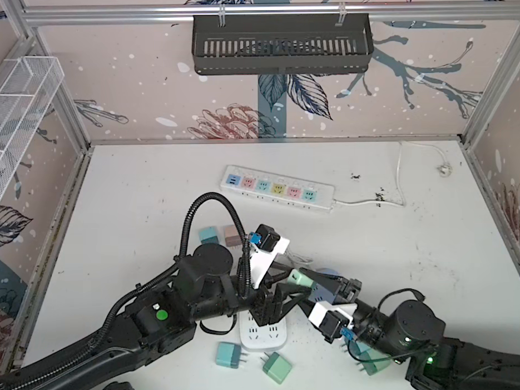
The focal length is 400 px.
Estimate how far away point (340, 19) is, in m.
0.930
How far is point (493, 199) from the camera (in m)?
1.152
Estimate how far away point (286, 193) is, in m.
1.073
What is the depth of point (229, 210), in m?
0.591
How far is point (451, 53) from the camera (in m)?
1.057
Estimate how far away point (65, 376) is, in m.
0.462
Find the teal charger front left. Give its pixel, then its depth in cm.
(229, 355), 82.0 cm
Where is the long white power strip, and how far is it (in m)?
(275, 187), 1.088 m
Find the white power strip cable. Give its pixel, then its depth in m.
(421, 144), 1.200 m
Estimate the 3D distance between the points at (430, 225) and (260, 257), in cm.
62.4
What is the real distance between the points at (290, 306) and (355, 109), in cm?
73.0
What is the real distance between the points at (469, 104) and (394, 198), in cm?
38.1
